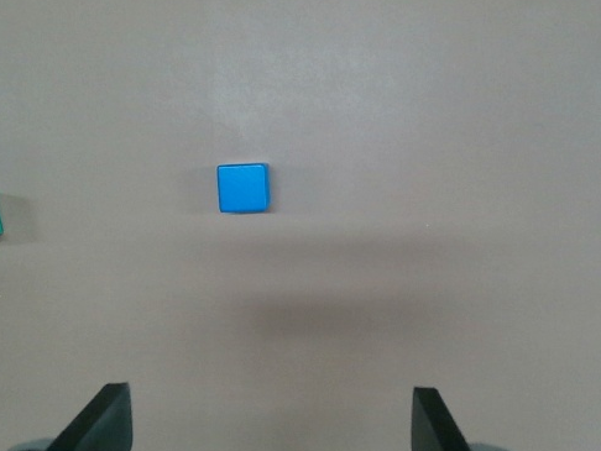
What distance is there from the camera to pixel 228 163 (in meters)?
0.549

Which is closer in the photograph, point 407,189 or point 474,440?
point 407,189

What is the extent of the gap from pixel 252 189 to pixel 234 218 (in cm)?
6.5

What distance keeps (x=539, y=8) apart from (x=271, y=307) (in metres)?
0.452

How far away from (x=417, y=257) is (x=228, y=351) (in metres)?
0.254

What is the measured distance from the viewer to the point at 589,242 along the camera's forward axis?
55.2cm

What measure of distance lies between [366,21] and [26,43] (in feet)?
1.248

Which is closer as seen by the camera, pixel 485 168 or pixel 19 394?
pixel 485 168

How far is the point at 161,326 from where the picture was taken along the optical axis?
1.909 ft

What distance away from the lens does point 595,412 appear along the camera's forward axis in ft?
1.915

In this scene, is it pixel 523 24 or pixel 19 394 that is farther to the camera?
pixel 19 394

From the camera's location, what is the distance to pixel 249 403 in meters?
0.594

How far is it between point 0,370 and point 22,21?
1.370ft

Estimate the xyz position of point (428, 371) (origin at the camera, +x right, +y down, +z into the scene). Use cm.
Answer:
(15.6, 17.8, 58.1)

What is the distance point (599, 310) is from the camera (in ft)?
1.850

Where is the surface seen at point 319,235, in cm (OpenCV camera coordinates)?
(2.3, 1.1, 55.9)

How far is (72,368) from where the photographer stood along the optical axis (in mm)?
594

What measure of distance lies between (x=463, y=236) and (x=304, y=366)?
0.804ft

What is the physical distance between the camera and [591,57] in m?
0.521

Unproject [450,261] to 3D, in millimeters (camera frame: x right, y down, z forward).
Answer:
(177, 42, 560)

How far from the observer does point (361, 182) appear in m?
0.549
